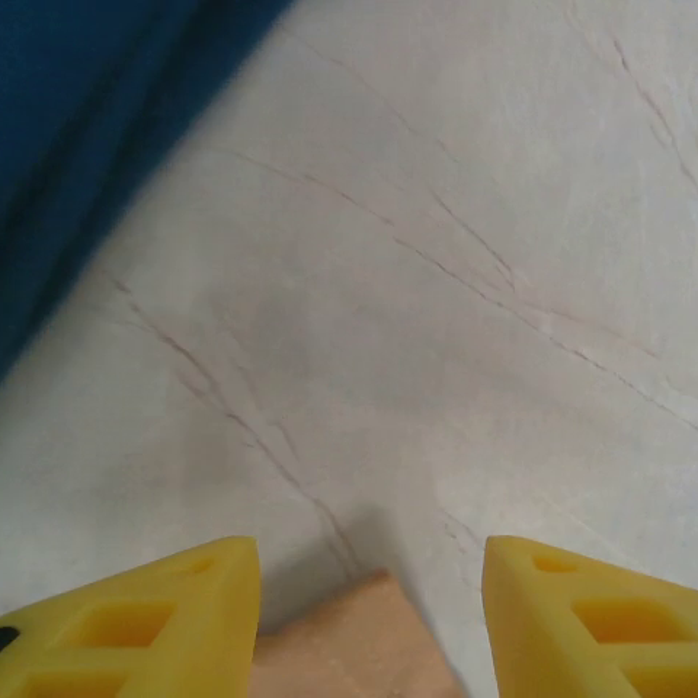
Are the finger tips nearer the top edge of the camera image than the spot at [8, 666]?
Yes.
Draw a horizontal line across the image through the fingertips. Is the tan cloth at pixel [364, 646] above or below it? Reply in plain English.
In the image, the tan cloth at pixel [364, 646] is below the fingertips.
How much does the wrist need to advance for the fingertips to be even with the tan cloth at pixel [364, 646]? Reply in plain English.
The remaining forward travel before the fingers are even with the tan cloth at pixel [364, 646] is 0.8 cm.
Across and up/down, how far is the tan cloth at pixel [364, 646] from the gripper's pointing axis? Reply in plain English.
The in-plane displacement from the gripper axis to the tan cloth at pixel [364, 646] amounts to 0.1 cm left and 3.1 cm down.
